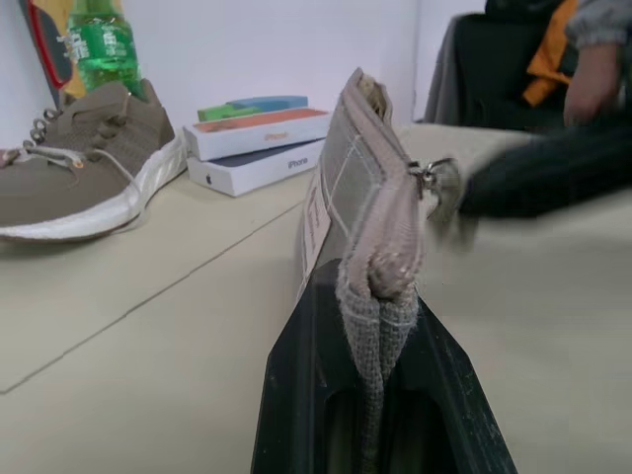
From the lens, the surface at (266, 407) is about 2.2 in away.
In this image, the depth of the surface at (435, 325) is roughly 2.7 in.
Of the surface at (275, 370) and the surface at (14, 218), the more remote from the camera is the surface at (14, 218).
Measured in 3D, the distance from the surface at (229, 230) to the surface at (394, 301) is 11.1 in.
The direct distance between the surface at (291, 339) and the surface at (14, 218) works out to 11.8 in.
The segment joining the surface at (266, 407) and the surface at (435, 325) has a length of 1.2 in.
